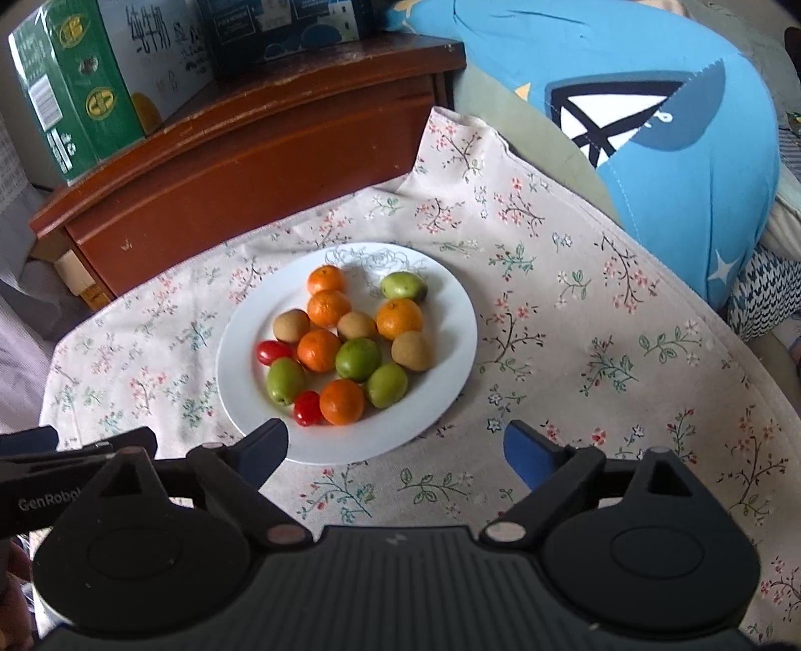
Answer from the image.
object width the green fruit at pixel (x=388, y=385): 2.9 centimeters
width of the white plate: 20.0 centimeters
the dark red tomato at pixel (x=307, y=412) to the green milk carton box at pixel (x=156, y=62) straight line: 38.9 centimeters
